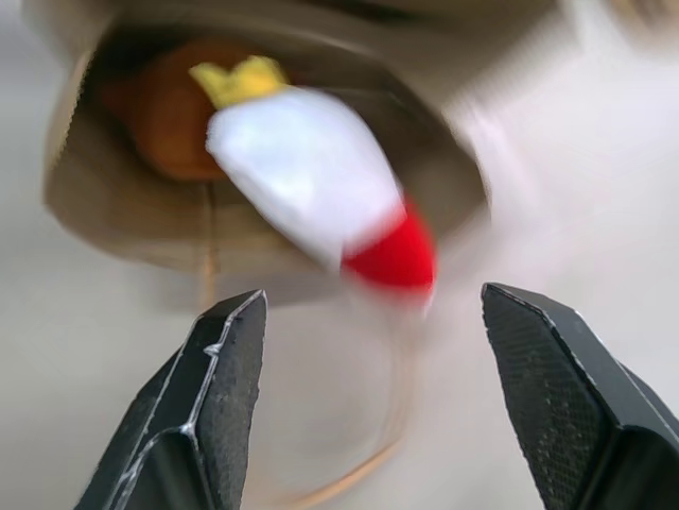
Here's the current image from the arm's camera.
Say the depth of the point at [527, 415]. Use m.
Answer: 0.079 m
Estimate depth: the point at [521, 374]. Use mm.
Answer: 82 mm
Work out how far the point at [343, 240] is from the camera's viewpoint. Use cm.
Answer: 13.9 cm
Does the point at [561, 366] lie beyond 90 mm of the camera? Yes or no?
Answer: No
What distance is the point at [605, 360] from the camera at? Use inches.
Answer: 2.6 in
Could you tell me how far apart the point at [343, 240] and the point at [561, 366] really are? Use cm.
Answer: 8.2 cm
